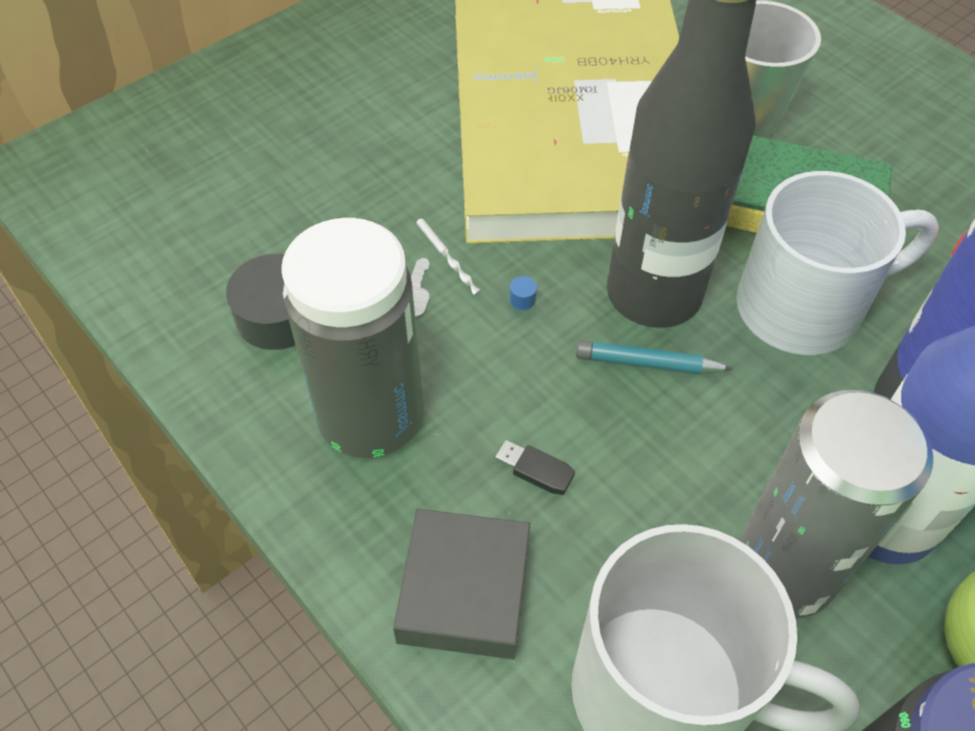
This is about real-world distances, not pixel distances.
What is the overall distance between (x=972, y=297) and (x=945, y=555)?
142 millimetres

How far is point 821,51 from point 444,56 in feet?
0.930

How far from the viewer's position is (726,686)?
1.521ft

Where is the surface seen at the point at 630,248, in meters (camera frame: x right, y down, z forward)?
(0.080, -0.065, 0.547)

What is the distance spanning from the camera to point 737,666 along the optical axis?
0.462 meters

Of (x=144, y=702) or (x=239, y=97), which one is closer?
(x=239, y=97)

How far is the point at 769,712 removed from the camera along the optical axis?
434 millimetres

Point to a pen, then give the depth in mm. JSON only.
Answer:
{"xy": [646, 358], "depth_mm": 564}

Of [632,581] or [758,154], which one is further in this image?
[758,154]

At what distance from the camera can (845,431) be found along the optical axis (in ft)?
1.288

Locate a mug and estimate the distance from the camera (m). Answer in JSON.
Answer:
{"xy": [695, 642], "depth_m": 0.476}

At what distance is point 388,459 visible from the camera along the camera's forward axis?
537 mm

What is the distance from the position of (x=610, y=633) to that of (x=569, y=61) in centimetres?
40.4

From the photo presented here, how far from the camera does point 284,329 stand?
56.3 cm

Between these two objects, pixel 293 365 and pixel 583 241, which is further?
pixel 583 241

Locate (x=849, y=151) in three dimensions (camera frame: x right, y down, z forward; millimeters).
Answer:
(250, -148, 675)

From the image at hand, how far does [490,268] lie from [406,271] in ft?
0.520

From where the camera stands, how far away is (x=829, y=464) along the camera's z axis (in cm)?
38.4

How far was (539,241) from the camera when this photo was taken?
627mm
